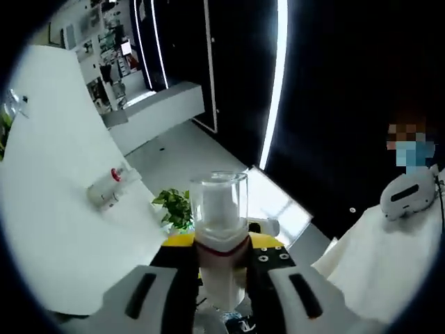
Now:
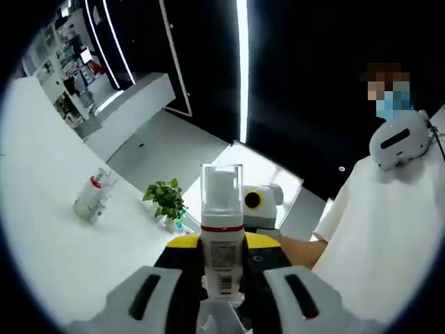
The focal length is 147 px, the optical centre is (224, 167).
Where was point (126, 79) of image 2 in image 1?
[160, 82]
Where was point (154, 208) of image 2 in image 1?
[162, 213]
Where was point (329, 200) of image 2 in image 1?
[335, 239]
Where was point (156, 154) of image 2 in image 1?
[174, 162]
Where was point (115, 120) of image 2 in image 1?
[142, 119]
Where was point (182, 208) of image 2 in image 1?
[190, 220]
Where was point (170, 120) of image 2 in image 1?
[194, 132]
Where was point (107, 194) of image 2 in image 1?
[123, 189]
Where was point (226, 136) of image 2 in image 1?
[246, 159]
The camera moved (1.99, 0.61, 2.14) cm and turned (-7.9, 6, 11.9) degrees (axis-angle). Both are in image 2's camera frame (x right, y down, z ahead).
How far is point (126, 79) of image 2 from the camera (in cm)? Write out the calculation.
Same point in image 1: (160, 82)
Lens distortion: too large to triangulate
Estimated depth ≈ 385.0 cm
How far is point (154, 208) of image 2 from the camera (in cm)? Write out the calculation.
Same point in image 1: (162, 213)
Lens distortion: too large to triangulate
Estimated depth ≈ 103.2 cm
